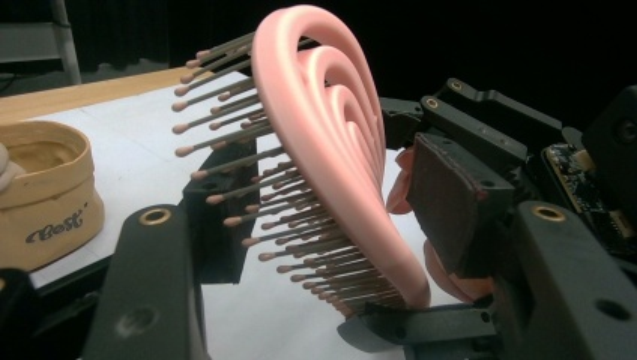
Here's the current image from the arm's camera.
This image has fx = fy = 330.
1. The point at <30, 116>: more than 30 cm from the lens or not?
yes
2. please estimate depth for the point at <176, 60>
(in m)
Approximately 1.498 m.
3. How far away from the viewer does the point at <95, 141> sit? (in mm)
351 mm, roughly.
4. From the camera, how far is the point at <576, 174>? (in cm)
Its depth is about 12.9 cm.
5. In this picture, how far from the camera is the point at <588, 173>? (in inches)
It's 5.1 in away.
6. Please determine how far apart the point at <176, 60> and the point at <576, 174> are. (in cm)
Close to 166.1 cm.
